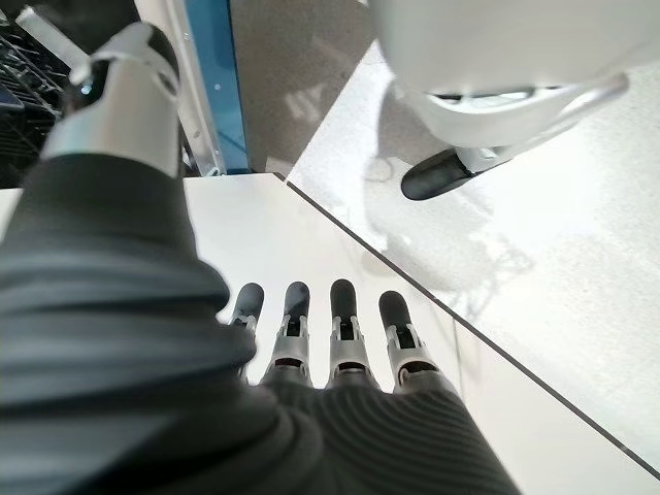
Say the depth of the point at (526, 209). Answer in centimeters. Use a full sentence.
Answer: The depth of the point at (526, 209) is 55.5 centimeters.
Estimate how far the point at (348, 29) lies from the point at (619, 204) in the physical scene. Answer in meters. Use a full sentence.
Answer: Taking depth into account, the point at (619, 204) and the point at (348, 29) are 0.531 meters apart.
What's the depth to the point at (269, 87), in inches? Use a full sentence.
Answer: In this image, the depth of the point at (269, 87) is roughly 26.2 inches.
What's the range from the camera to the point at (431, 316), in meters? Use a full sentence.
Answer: In camera coordinates, the point at (431, 316) has a depth of 0.478 meters.
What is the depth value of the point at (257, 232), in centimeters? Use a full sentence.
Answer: From the viewpoint of this photo, the point at (257, 232) is 37.5 centimeters away.
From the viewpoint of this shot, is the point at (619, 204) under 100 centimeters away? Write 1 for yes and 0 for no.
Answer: 1
